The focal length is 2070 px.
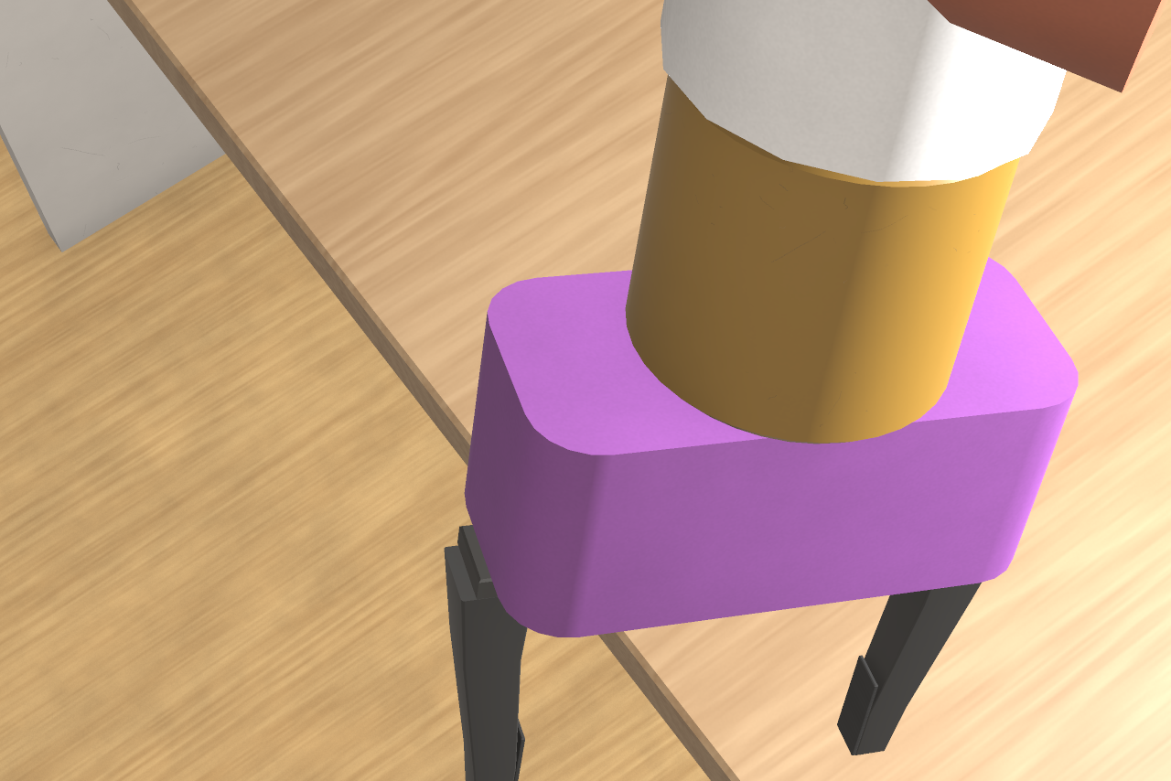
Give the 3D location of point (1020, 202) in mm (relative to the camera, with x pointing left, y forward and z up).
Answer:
(-156, 739, 67)

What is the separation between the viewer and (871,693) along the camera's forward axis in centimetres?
50.7

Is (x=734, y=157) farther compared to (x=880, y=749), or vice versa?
(x=880, y=749)

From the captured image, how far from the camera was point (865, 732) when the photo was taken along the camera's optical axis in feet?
1.70

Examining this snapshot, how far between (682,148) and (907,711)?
1.090 feet

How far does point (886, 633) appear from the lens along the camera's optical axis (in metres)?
0.50

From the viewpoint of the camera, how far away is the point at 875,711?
51.2 cm

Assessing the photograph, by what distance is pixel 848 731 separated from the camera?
1.714 ft

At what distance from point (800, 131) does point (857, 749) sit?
22.0 cm

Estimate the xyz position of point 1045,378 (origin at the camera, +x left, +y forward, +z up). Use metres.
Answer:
(-0.095, 0.426, 0.003)

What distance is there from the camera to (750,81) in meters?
0.35

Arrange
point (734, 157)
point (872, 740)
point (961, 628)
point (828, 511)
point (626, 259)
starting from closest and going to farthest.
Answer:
point (734, 157) < point (828, 511) < point (872, 740) < point (961, 628) < point (626, 259)

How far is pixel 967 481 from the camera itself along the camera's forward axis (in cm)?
42.7

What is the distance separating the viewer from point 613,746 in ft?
4.53

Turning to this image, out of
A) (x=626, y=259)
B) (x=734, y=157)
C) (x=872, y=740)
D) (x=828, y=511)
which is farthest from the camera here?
(x=626, y=259)

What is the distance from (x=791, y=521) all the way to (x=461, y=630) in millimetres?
77

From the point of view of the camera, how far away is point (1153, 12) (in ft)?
0.99

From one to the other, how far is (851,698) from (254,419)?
1.01m

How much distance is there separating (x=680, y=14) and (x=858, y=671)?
0.21m

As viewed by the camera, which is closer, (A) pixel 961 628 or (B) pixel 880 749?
(B) pixel 880 749

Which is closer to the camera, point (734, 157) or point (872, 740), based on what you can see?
point (734, 157)

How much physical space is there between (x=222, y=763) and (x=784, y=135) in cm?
110.0

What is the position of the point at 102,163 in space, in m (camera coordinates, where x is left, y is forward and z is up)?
(0.346, 1.480, 0.163)
